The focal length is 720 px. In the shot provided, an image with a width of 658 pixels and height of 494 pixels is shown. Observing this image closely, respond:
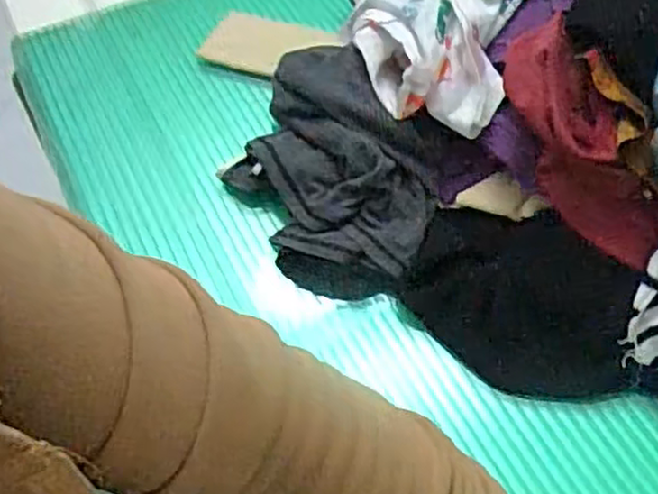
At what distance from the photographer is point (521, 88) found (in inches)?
22.91

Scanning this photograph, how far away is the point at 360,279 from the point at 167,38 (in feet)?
1.136

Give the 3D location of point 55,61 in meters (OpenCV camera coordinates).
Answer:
(-0.278, -0.189, 0.755)

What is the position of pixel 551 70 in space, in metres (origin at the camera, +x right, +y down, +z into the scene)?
(0.179, -0.142, 0.571)

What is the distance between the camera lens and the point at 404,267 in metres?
0.604

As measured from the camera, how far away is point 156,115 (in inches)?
28.20

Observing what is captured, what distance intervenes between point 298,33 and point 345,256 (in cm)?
27.5

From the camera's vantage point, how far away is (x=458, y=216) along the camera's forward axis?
0.624 meters

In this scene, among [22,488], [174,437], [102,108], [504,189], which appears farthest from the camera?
[102,108]

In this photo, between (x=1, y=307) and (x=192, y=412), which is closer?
(x=1, y=307)

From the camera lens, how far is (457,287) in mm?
588

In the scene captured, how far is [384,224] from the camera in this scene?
2.022 feet

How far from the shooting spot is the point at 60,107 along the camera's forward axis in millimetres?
724

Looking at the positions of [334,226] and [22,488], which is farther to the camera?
[334,226]

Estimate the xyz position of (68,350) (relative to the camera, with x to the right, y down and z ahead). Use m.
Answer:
(-0.086, 0.034, 0.246)

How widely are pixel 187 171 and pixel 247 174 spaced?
0.064 m

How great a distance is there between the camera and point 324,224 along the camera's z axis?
0.623 meters

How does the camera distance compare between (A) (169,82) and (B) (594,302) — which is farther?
(A) (169,82)

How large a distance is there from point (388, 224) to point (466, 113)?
0.115m

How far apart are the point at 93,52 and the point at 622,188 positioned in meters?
0.538

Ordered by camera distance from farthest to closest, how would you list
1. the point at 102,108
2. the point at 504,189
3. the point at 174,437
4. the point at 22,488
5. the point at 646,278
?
the point at 102,108, the point at 504,189, the point at 646,278, the point at 174,437, the point at 22,488

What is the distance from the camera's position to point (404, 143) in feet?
2.095

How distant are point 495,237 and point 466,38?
0.570 ft
